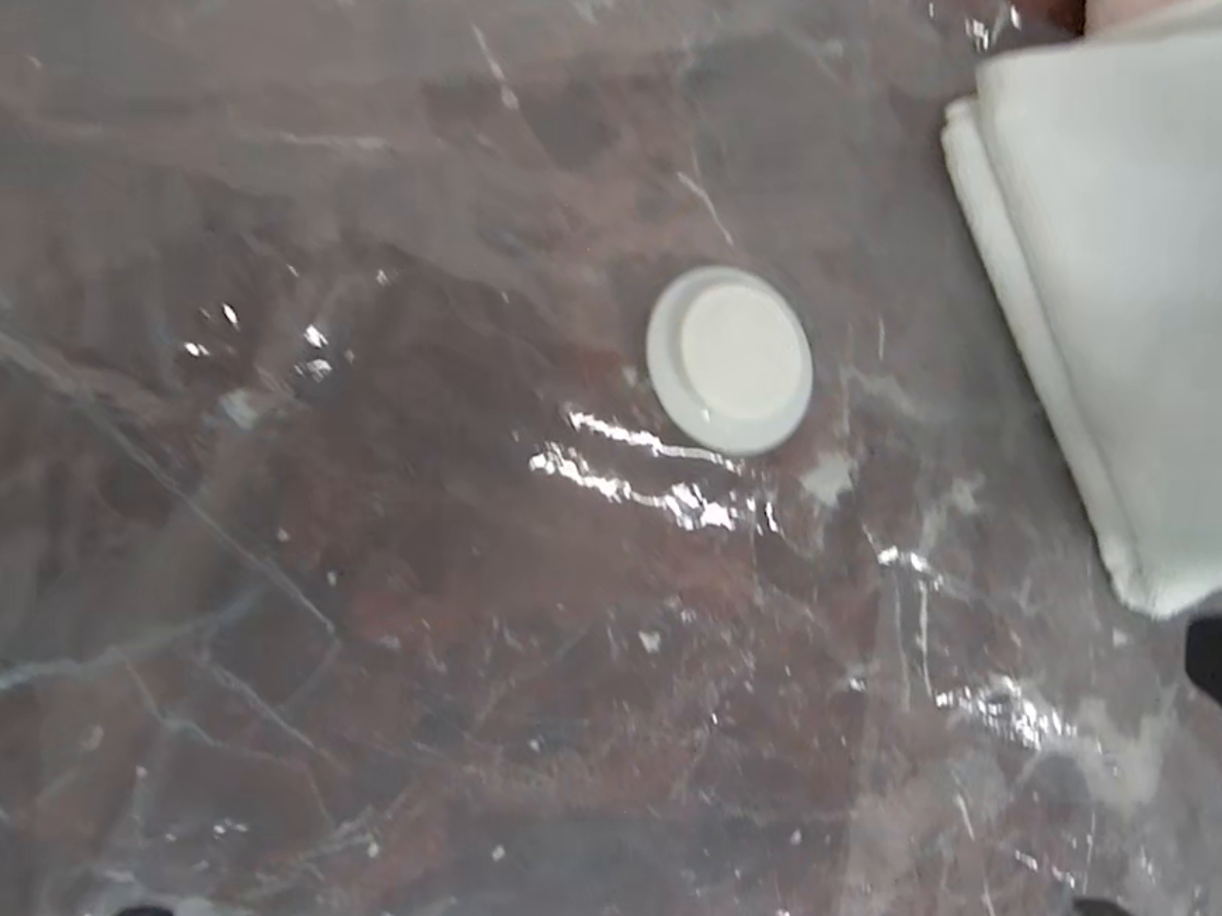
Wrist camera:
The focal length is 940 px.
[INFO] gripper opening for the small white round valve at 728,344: 50 mm
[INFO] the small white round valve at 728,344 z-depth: 277 mm
